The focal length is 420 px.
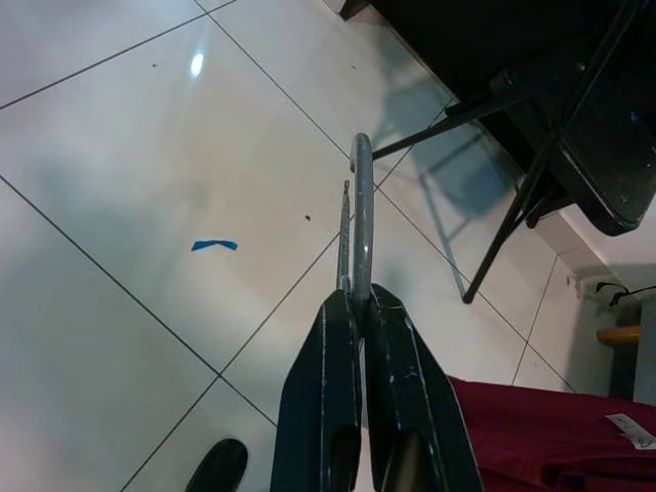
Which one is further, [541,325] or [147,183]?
[541,325]

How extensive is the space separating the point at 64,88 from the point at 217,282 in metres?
0.442

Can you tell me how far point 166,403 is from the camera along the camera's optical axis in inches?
26.19

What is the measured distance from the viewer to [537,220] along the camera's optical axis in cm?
120.7

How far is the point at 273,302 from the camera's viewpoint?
0.802 metres

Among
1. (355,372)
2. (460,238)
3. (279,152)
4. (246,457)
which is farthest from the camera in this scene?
(460,238)

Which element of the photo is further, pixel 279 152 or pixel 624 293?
pixel 624 293

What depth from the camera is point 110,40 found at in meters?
0.812

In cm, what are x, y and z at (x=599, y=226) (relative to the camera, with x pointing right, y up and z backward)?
(47.8, 3.3, -74.1)

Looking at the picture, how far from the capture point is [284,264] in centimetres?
83.7

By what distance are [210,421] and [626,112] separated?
1.004 metres

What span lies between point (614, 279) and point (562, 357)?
0.926ft

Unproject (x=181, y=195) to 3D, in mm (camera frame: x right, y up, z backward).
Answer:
(-278, 93, -787)

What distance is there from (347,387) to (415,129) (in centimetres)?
115.3

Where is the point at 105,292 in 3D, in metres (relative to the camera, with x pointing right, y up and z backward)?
(-0.363, -0.077, -0.675)

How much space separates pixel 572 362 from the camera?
1.143 metres

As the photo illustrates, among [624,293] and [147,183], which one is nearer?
[147,183]

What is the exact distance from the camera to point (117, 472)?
1.998 feet

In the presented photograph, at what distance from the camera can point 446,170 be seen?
1.152 metres

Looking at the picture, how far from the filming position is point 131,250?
0.715m

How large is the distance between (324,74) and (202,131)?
1.223 ft

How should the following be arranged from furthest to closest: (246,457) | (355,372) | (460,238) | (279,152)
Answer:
(460,238) → (279,152) → (246,457) → (355,372)

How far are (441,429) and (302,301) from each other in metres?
0.774
